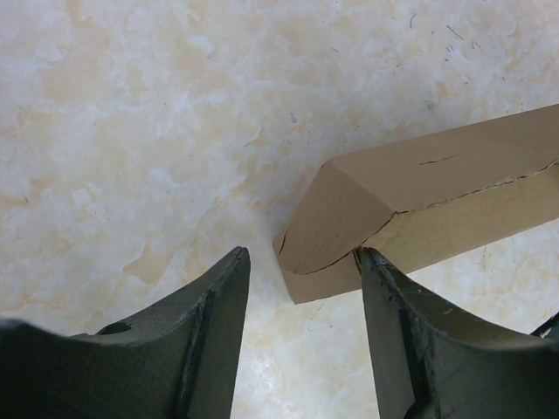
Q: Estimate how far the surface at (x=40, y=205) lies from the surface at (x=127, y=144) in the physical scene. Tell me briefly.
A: distance from the surface at (x=127, y=144) to the surface at (x=40, y=205) is roughly 8.4 centimetres
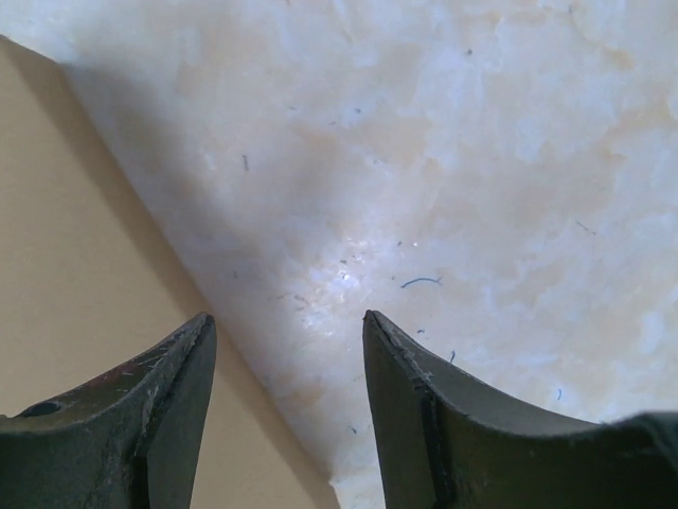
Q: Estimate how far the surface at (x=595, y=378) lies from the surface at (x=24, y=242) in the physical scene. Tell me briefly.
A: distance from the surface at (x=24, y=242) to the surface at (x=595, y=378) is roughly 28.4 centimetres
